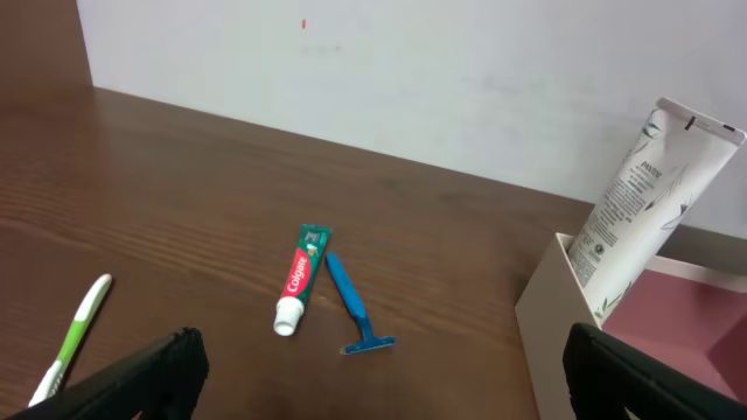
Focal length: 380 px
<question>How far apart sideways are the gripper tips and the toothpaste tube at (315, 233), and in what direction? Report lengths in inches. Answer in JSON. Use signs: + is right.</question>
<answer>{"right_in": -2.5}</answer>
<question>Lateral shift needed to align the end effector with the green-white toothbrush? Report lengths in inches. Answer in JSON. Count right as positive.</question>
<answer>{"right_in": -8.2}</answer>
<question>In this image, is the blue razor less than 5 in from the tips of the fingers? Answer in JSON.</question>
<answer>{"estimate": false}</answer>
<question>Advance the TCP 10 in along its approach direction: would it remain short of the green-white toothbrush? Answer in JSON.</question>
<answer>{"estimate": false}</answer>
